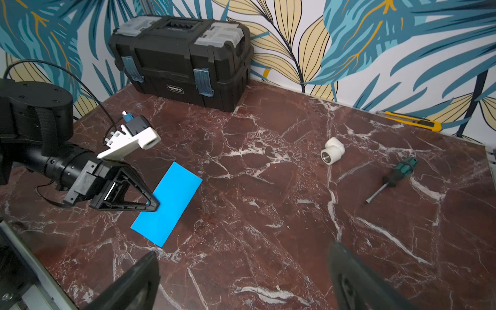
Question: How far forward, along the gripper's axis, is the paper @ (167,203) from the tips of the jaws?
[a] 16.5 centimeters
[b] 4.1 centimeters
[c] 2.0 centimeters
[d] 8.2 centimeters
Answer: [a] 16.5 centimeters

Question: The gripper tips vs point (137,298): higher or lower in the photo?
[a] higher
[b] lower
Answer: [a] higher

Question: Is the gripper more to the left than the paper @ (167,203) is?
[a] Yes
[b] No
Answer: [b] No

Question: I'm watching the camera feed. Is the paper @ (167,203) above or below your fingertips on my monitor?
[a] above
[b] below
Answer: [a] above

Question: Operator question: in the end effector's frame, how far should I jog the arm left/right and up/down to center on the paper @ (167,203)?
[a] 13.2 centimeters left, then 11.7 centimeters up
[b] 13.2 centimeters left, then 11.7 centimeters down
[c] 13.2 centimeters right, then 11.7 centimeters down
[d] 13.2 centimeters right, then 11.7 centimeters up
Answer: [b] 13.2 centimeters left, then 11.7 centimeters down

